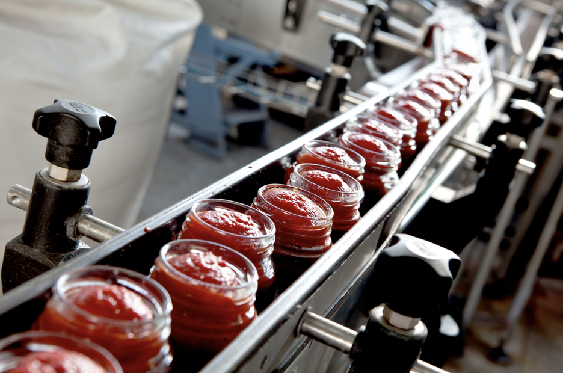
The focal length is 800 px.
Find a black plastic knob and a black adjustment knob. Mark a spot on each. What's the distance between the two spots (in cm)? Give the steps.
Black plastic knob: at (72, 132), depth ≈ 51.2 cm
Black adjustment knob: at (415, 274), depth ≈ 45.4 cm
Gap in the image plane ≈ 22.5 cm
Depth gap = 51.2 - 45.4 = 5.8 cm
Distance = √(gap in the image plane² + depth gap²) = √(22.5² + 5.8²) = 23.2 cm
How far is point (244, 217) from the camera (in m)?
0.512
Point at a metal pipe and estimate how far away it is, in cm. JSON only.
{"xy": [83, 225], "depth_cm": 54.8}
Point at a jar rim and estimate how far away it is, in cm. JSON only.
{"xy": [114, 271], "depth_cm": 42.6}
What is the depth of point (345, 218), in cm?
60.3
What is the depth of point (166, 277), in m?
0.442
